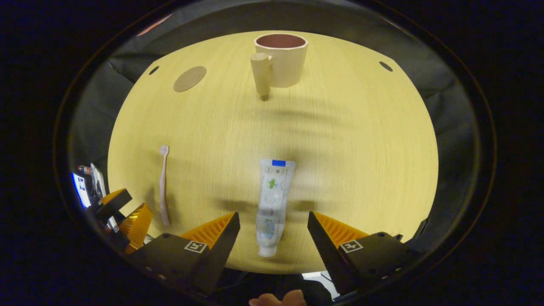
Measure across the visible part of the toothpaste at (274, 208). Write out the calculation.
Physical span: about 3.9 cm
Edges: (257, 207), (286, 209)
Apparent span = sqrt((286 - 257)^2 + (209 - 207)^2) = 29 px
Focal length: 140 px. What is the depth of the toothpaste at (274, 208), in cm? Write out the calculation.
Distance from the camera = focal length * physical span / apparent span = 140 * 3.9 / 29 = 18.8 cm
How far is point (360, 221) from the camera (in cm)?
17.4
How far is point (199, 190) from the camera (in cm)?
19.3
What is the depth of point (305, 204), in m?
0.185
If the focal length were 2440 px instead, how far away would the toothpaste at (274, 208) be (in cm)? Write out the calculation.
Distance from the camera = focal length * physical span / apparent span = 2440 * 3.9 / 29 = 328.1 cm
